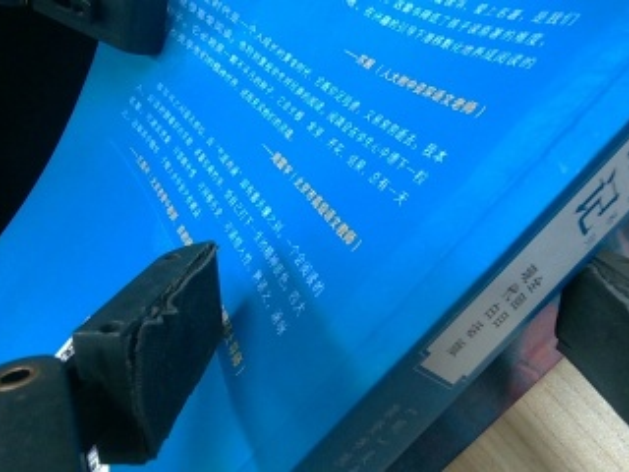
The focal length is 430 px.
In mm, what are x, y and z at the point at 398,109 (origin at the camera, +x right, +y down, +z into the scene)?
(18, -27, 90)

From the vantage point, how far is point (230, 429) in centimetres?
8.2

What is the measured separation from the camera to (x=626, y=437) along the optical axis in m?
0.149

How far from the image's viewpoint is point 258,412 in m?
0.079

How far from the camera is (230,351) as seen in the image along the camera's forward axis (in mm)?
92

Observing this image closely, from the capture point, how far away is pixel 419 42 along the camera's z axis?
93 millimetres

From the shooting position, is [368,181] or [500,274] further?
[368,181]

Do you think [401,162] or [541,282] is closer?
[541,282]

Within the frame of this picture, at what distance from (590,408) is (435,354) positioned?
0.456 feet

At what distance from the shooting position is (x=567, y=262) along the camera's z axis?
0.064 metres

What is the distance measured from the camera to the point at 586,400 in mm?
160

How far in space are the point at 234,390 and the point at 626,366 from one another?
0.070 metres

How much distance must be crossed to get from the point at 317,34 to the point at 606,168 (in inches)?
3.46

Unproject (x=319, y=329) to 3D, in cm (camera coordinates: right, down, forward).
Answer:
(0.1, 1.7, 7.9)

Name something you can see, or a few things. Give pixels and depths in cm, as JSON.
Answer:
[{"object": "blue cover", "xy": [331, 148], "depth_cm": 9.9}, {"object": "book", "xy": [488, 325], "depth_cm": 6.5}]

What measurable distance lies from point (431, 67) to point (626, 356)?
0.065 meters

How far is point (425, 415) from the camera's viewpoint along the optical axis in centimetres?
7.0

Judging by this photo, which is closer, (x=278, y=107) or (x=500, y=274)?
(x=500, y=274)
